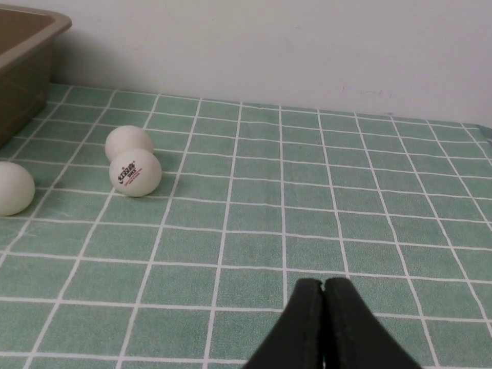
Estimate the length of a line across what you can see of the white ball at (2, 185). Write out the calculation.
Actual span ≈ 3.9 cm
Edges: (2, 161), (2, 216)
Span in the image = 216 − 161 = 55 px
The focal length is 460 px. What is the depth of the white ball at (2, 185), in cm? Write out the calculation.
Depth = focal length × actual span / span in the image = 460 × 3.9 / 55 = 32.6 cm
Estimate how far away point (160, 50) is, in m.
0.526
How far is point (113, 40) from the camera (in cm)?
51.6
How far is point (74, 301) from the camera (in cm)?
29.1
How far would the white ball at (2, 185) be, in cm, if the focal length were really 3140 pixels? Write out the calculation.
Depth = focal length × actual span / span in the image = 3140 × 3.9 / 55 = 222.7 cm
